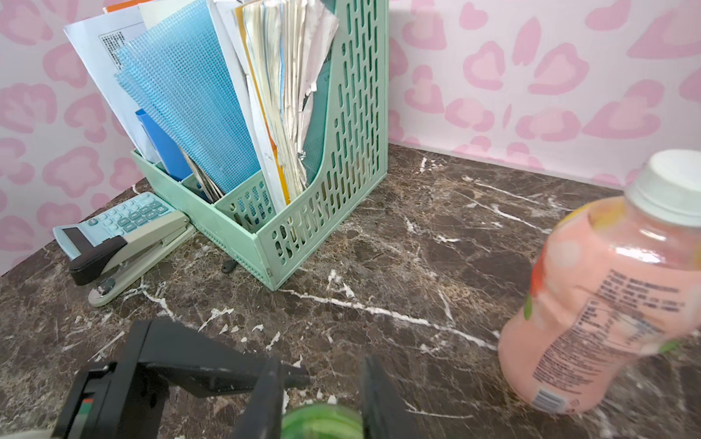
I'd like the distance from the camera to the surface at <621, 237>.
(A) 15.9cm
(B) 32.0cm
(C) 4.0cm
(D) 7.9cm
A
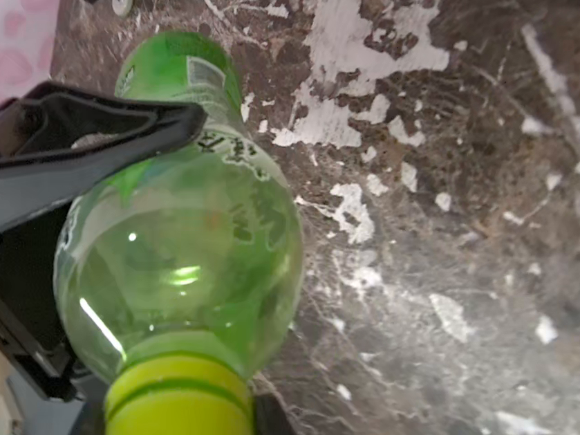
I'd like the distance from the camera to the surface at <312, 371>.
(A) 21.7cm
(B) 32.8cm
B
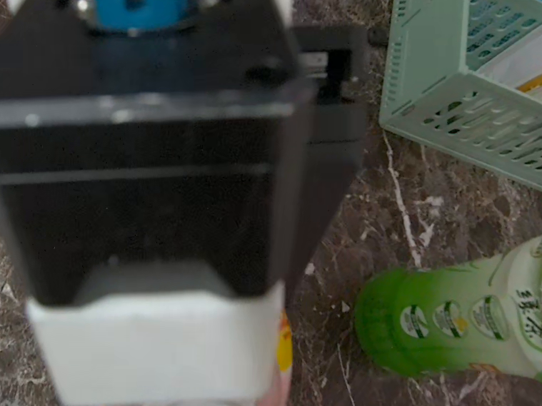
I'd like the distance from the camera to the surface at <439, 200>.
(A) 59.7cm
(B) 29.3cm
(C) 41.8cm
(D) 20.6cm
C
